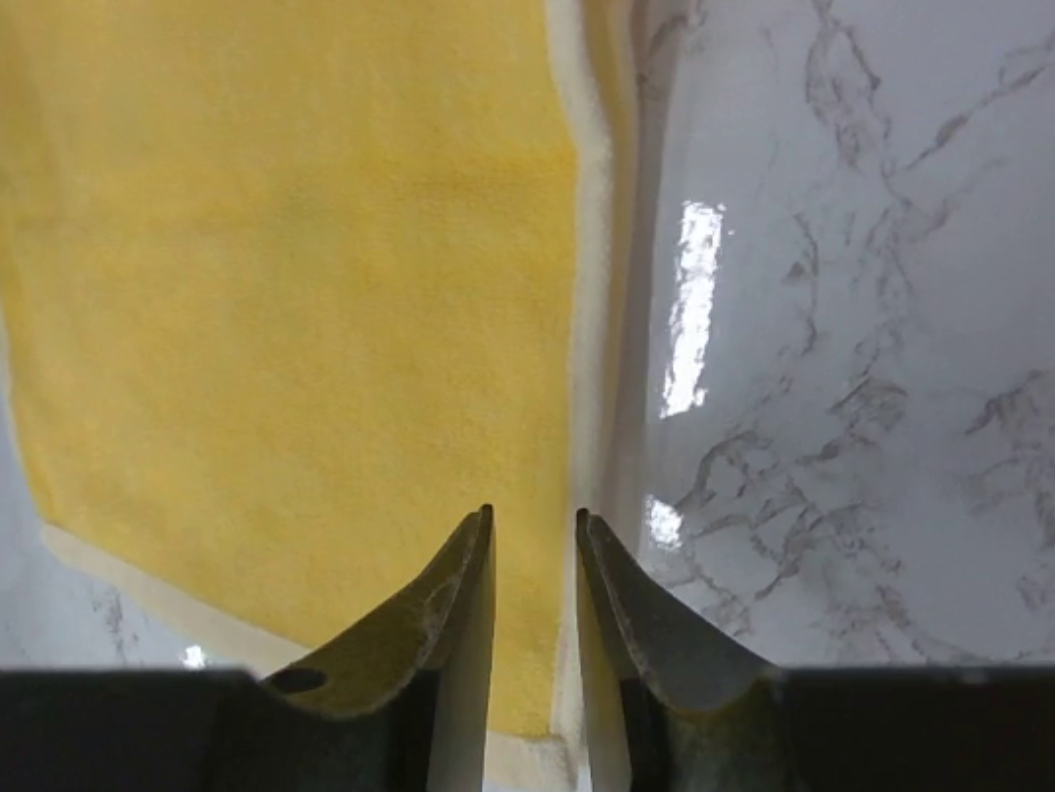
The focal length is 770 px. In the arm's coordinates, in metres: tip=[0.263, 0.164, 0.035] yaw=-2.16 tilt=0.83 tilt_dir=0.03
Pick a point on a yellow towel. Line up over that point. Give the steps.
Yellow towel: at (304, 196)
Where the gripper would land: (576, 509)
Gap right in the image: about -0.075 m
Gap up in the image: about 0.067 m
Image right, in the arm's axes = (cos(yaw), sin(yaw)) = (cos(-2.16), sin(-2.16)) = (-0.556, -0.831)
Image up, in the arm's axes = (-sin(yaw), cos(yaw)) = (0.831, -0.556)
Move = gap right * image right + gap up * image up = -0.075 * (-0.556, -0.831) + 0.067 * (0.831, -0.556) = (0.097, 0.025) m
New position = tip + move = (0.263, 0.164) + (0.097, 0.025) = (0.360, 0.189) m
Distance to move = sqrt(0.097^2 + 0.025^2) = 0.100 m
Lined up already (within 0.02 m)? 0.100 >= 0.02, so no
